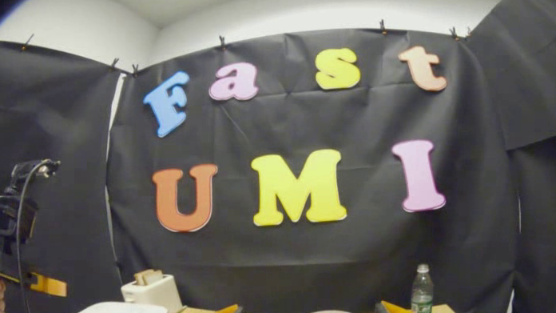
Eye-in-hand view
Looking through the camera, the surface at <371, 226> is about 33.4 in away.
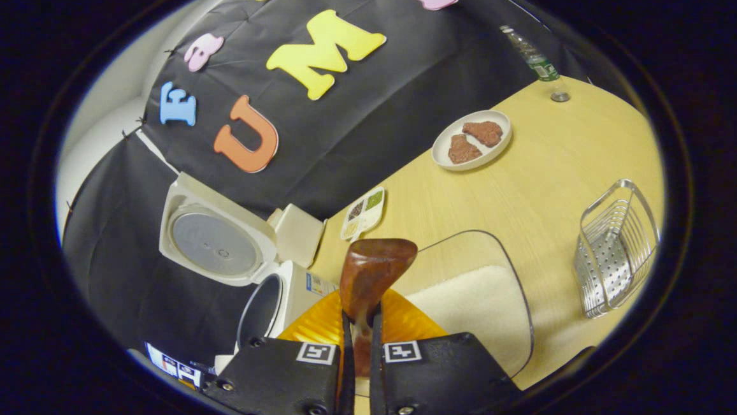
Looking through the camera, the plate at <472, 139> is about 17.0 in away.
